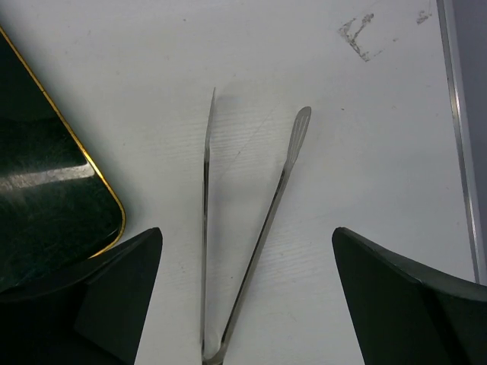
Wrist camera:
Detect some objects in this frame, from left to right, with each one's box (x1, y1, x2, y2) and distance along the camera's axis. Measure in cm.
- dark green tray: [0, 27, 126, 292]; 28.5 cm
- metal tweezers: [200, 89, 311, 365]; 30.1 cm

